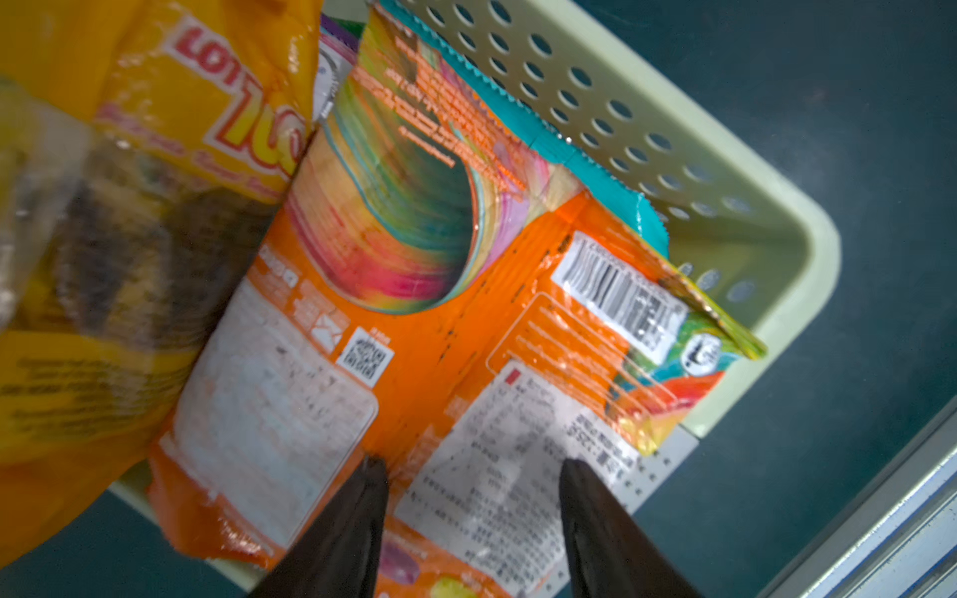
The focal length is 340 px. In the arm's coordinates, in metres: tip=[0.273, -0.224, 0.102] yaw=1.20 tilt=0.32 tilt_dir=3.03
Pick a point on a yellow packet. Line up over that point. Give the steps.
Yellow packet: at (129, 232)
Where the gripper would land: (474, 468)
Error right in the picture ~ -0.086 m
Error up in the picture ~ 0.066 m
Picture right, in the arm's axes = (cos(yaw), sin(yaw)) = (cos(1.20), sin(1.20)) = (0.362, 0.932)
Picture up, in the arm's axes = (-sin(yaw), cos(yaw)) = (-0.932, 0.362)
Move = error right * picture right + error up * picture up = -0.086 * (0.362, 0.932) + 0.066 * (-0.932, 0.362) = (-0.093, -0.056) m
New position = tip + move = (0.273, -0.224) + (-0.093, -0.056) = (0.180, -0.280) m
Distance to move = sqrt((-0.093)**2 + (-0.056)**2) = 0.109 m
Lined up before moving (within 0.02 m)? 0.109 >= 0.02, so no
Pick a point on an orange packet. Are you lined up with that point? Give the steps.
Orange packet: at (439, 362)
Where the gripper would land: (474, 468)
Error right in the picture ~ -0.011 m
Error up in the picture ~ 0.029 m
Picture right, in the arm's axes = (cos(yaw), sin(yaw)) = (cos(1.20), sin(1.20)) = (0.362, 0.932)
Picture up, in the arm's axes = (-sin(yaw), cos(yaw)) = (-0.932, 0.362)
Move = error right * picture right + error up * picture up = -0.011 * (0.362, 0.932) + 0.029 * (-0.932, 0.362) = (-0.031, 0.000) m
New position = tip + move = (0.273, -0.224) + (-0.031, 0.000) = (0.242, -0.224) m
Distance to move = sqrt((-0.031)**2 + 0.000**2) = 0.031 m
Lined up (within 0.02 m)? 0.031 >= 0.02, so no
